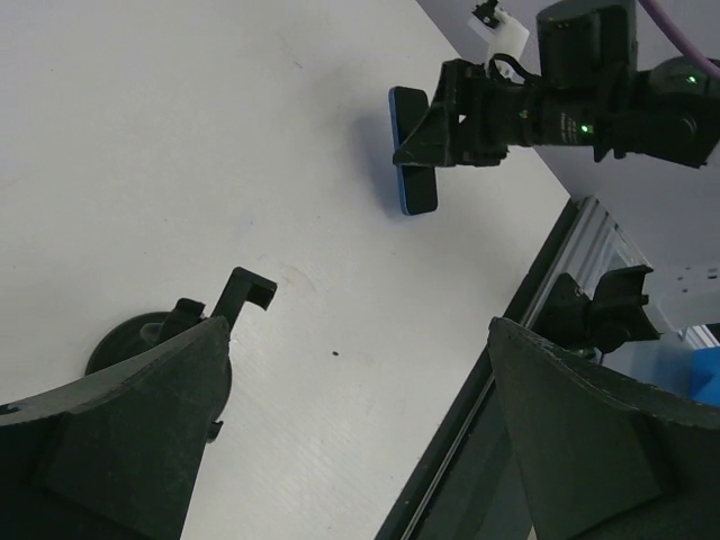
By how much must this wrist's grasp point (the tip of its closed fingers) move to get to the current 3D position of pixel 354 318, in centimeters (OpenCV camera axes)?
(-0.7, 2.8, 32.4)

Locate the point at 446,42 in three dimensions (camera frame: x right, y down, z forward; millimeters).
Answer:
(134, -378, 704)

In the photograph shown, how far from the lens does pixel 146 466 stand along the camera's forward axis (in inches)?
3.72

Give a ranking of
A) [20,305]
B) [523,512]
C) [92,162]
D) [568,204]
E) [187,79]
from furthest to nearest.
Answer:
[568,204] > [523,512] > [187,79] > [92,162] > [20,305]

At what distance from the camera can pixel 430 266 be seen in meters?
0.549

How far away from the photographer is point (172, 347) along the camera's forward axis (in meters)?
0.114

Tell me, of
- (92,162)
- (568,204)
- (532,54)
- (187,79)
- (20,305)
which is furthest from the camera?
(568,204)

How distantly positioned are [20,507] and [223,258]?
1.214ft

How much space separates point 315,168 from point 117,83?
8.24 inches

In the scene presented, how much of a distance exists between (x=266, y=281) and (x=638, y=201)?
76.2 centimetres

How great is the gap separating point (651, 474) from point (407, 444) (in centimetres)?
42.2

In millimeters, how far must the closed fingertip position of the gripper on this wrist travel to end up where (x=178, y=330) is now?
87

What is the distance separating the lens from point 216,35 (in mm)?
489

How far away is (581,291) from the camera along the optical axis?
0.668 m

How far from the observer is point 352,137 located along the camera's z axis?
54.5cm

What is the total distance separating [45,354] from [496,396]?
18.11 inches

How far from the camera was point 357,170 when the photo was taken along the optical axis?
534 mm

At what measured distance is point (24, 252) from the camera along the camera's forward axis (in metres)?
0.341

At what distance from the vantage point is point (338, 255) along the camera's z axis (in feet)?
1.594

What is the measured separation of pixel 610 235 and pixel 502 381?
0.763m

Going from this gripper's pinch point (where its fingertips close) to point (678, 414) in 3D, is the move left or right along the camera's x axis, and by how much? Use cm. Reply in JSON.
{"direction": "right", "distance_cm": 5.2}

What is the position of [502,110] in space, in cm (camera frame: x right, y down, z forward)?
(13.4, -16.0, 42.3)

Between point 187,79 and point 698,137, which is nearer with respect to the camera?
point 698,137

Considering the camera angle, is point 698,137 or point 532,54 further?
point 532,54

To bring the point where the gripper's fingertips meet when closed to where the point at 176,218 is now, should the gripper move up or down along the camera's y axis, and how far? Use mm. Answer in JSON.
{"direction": "up", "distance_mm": 71}

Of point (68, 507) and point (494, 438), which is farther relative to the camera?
point (494, 438)

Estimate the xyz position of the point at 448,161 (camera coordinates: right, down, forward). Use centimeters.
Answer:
(8.7, -11.7, 44.8)
